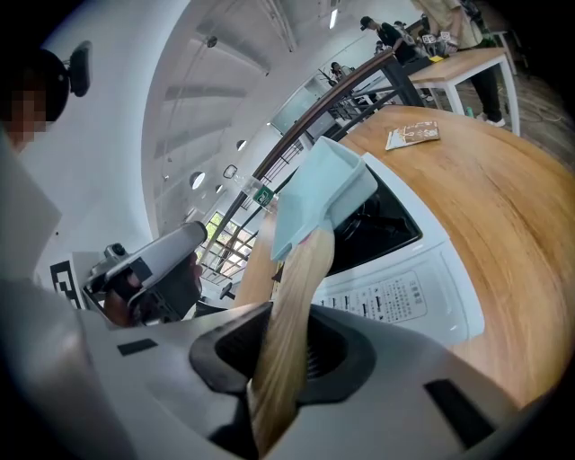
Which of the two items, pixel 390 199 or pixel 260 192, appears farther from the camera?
pixel 260 192

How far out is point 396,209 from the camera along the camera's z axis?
13.2 centimetres

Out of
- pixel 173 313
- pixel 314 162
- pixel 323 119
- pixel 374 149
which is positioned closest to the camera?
pixel 173 313

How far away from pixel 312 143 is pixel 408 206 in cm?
563.8

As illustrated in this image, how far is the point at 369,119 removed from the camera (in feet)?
1.667

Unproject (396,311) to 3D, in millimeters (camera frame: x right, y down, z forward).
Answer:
(89, 64, 85)

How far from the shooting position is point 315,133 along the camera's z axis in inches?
188.57

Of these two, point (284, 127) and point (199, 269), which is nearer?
point (199, 269)

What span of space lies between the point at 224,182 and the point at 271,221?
20.454 ft

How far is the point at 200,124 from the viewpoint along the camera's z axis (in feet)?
9.821

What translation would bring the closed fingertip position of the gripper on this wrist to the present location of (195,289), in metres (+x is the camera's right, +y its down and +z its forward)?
(-0.102, 0.013, 0.029)

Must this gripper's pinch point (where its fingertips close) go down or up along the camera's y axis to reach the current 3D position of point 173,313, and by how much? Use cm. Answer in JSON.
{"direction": "down", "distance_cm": 4.3}

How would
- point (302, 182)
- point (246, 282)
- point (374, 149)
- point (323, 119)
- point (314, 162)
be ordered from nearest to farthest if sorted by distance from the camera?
point (314, 162) < point (302, 182) < point (374, 149) < point (246, 282) < point (323, 119)

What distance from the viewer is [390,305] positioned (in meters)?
0.091

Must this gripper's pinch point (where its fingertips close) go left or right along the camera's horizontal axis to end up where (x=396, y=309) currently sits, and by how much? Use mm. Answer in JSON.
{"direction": "right", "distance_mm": 97}

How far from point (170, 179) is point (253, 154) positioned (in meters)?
3.670

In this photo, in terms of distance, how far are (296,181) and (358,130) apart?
59.4 cm

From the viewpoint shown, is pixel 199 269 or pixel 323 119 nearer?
pixel 199 269

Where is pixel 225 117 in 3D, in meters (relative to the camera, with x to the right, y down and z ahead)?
(-2.213, -4.132, 3.679)

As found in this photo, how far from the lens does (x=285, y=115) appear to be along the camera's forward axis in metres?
4.451

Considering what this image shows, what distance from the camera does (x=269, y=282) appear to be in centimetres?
42.2

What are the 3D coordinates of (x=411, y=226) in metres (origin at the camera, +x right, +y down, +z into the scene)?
(0.124, -0.007, 0.109)

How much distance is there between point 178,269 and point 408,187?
0.924ft

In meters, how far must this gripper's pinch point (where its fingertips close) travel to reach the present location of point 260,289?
0.378

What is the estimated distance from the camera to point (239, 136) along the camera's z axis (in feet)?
16.019

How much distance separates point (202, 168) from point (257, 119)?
2868 millimetres

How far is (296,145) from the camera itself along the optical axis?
16.990ft
